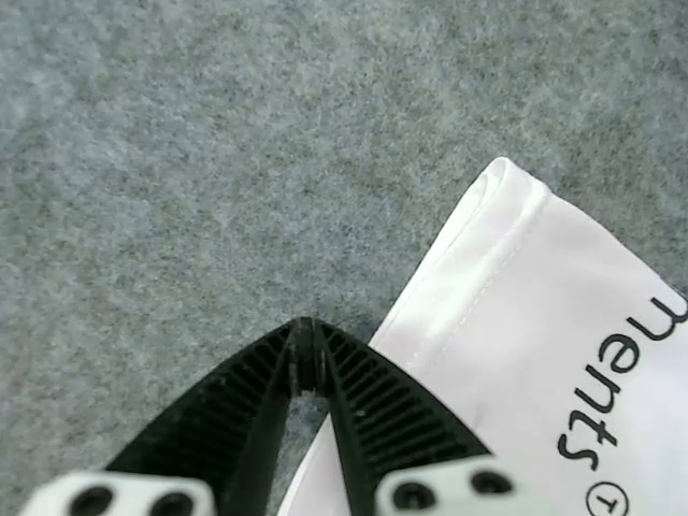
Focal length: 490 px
The actual distance between the surface at (499, 267) and the surface at (487, 120) is close to 2 in.
The depth of the surface at (375, 263) is 6 in.
From the viewpoint of this photo, the surface at (267, 240) is 6 in away.
Relative to the camera, the surface at (581, 197) sits at a depth of 6 in.
From the lens, the surface at (487, 120) is about 6 in away.
